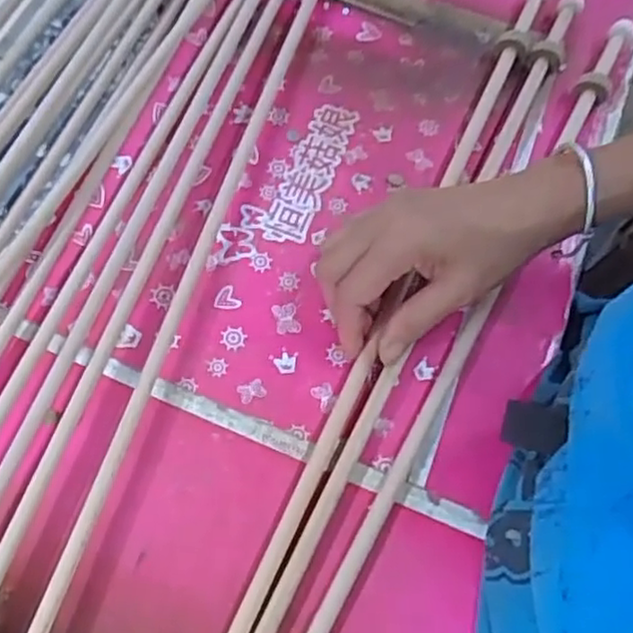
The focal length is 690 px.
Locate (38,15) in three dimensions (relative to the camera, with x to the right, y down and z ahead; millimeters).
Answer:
(-226, -243, 530)

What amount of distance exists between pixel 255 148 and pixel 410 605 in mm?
319

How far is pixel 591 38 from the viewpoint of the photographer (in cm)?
59.0

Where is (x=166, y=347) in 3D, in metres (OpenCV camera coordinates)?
(-0.099, 0.020, 0.435)

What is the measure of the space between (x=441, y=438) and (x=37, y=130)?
13.92 inches

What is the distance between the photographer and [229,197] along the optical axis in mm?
490

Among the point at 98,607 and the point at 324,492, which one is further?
the point at 324,492

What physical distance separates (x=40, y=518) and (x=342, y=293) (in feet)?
0.736

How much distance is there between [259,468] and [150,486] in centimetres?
6.7

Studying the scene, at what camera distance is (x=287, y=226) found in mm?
491

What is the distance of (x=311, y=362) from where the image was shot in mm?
454

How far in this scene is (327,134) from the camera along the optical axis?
529mm

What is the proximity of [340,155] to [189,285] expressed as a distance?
0.156 m

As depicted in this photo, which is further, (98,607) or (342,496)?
(342,496)

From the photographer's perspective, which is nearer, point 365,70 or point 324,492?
point 324,492

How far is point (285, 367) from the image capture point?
44.8 cm

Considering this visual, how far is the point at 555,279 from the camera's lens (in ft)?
1.667

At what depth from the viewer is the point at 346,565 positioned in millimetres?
403

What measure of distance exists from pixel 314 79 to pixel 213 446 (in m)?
0.300

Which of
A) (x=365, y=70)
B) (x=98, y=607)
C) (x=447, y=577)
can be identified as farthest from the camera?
(x=365, y=70)

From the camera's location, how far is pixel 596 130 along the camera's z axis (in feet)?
1.853

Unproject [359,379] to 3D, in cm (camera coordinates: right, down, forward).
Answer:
(2.2, 4.0, 44.1)

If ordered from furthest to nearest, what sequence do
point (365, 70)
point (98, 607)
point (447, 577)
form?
point (365, 70)
point (447, 577)
point (98, 607)
